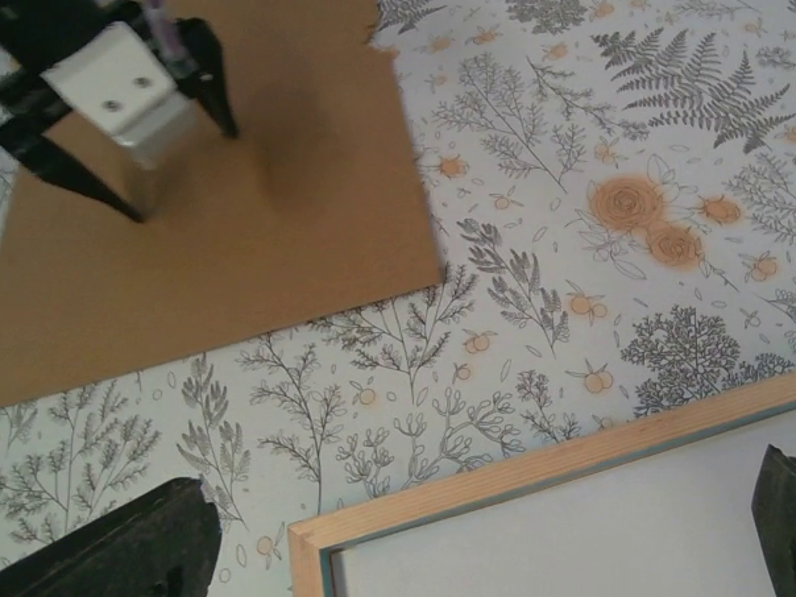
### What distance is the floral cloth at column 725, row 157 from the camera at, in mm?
approx. 360 mm

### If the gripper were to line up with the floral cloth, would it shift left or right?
right

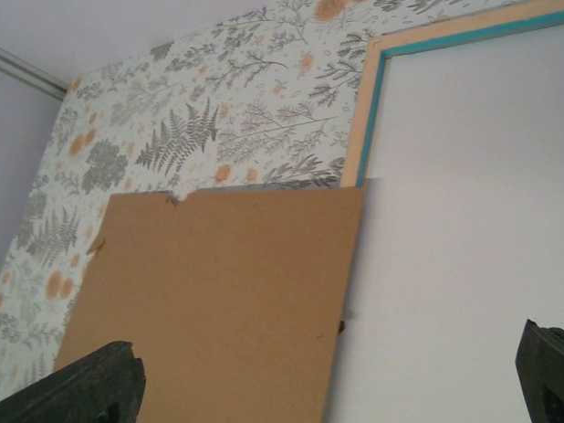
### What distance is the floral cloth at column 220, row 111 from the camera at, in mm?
approx. 458 mm

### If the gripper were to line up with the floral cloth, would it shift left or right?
left

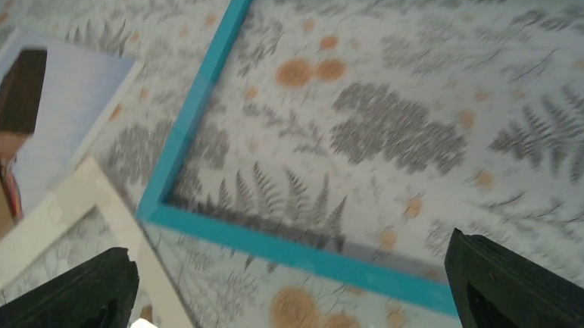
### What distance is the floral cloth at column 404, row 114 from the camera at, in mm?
approx. 310 mm

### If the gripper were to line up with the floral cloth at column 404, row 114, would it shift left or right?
right

